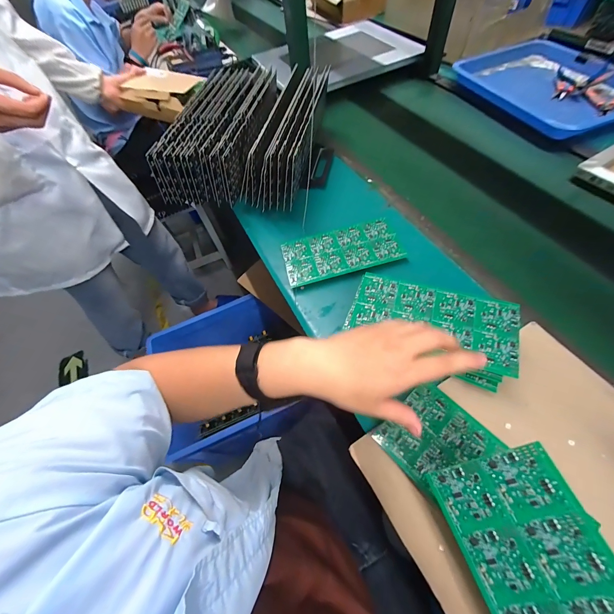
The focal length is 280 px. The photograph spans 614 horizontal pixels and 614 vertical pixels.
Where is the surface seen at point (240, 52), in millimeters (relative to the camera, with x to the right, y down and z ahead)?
(-327, -1251, 1388)

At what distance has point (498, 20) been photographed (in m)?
0.823

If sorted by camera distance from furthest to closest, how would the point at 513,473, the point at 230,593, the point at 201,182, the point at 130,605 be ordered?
1. the point at 201,182
2. the point at 513,473
3. the point at 230,593
4. the point at 130,605

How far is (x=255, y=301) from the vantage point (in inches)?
39.46

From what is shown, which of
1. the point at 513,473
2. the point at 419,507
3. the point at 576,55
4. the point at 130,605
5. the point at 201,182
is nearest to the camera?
the point at 130,605

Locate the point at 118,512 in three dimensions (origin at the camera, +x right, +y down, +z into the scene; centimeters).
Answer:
(-12.2, 13.3, 18.2)

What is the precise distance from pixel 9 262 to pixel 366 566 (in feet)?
3.016

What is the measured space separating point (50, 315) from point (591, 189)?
224.8 centimetres

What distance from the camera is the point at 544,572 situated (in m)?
0.244

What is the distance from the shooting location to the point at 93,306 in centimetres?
81.2

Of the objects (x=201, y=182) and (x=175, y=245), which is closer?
(x=201, y=182)

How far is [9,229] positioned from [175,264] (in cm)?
47.2

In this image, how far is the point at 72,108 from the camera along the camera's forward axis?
114.2 centimetres

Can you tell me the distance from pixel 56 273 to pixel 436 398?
895 mm

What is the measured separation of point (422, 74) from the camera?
2.855ft

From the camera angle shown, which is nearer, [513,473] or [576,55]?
[513,473]

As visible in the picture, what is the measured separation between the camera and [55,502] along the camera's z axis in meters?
0.166

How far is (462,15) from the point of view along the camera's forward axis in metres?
0.793

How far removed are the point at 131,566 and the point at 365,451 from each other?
0.289 metres

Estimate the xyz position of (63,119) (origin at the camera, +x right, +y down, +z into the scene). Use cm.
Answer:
(-53.7, -41.2, 62.1)

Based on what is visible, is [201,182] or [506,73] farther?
[506,73]

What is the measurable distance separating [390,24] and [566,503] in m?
1.430

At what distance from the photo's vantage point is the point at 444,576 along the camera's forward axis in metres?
0.313
